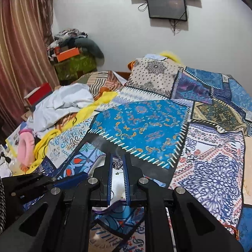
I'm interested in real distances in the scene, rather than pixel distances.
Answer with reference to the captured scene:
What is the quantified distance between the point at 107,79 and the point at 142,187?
98.7cm

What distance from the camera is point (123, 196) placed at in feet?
0.500

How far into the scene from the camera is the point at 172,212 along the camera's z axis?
0.059 m

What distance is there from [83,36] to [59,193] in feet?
5.714

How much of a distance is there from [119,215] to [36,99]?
1.147m

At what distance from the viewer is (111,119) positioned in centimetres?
29.0

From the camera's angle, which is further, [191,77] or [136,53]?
[136,53]

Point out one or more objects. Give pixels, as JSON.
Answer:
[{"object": "box", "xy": [101, 163]}, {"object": "small silver crown-shaped ring", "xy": [118, 165]}, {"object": "curtain", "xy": [3, 67]}, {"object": "red-orange bracelet", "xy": [235, 230]}]

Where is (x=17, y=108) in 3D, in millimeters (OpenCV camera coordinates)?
(-1394, -237, 1073)

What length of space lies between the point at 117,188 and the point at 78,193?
118 millimetres

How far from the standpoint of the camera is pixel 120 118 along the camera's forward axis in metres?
0.294

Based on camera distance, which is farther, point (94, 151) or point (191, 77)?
point (191, 77)

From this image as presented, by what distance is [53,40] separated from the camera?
1.342 m

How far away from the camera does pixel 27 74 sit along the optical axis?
3.677 feet

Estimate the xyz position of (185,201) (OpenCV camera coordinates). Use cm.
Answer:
(3.7, 4.5, 5.6)

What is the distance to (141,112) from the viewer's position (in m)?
0.317

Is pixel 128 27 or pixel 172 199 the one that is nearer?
pixel 172 199

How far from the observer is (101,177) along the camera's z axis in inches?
3.22
